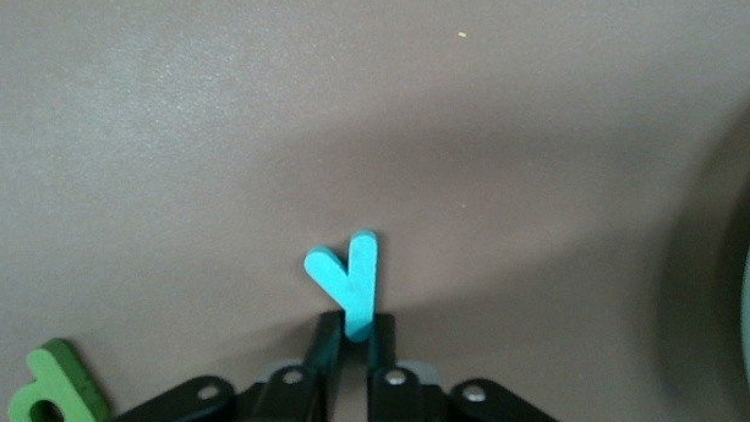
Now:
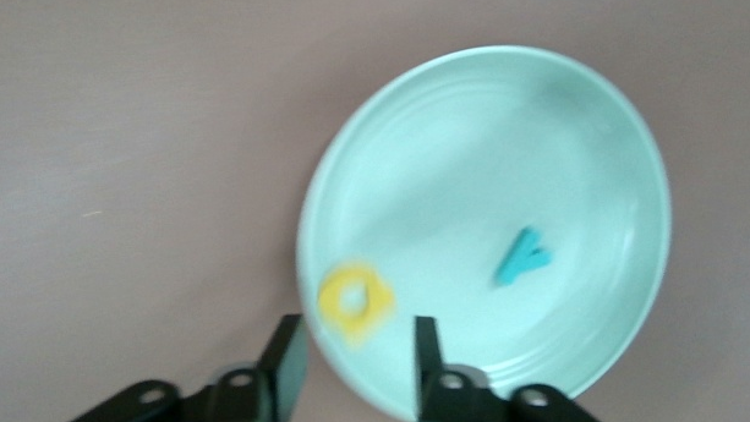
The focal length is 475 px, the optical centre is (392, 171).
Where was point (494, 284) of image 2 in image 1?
out of view
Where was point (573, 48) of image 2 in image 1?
out of view
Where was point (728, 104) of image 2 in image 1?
out of view
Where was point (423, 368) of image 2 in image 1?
on the gripper
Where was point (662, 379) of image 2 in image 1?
out of view
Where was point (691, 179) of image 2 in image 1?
out of view
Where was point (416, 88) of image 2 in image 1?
out of view
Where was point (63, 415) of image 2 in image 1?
[309, 307]
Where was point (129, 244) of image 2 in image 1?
[492, 98]
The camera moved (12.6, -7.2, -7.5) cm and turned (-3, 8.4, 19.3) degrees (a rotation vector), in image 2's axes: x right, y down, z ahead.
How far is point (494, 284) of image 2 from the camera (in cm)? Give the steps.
Same point in image 1: out of view, so can't triangulate
Estimated depth: about 26.4 cm
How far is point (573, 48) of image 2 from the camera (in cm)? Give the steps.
Same point in image 1: out of view, so can't triangulate
Estimated depth: about 26.3 cm
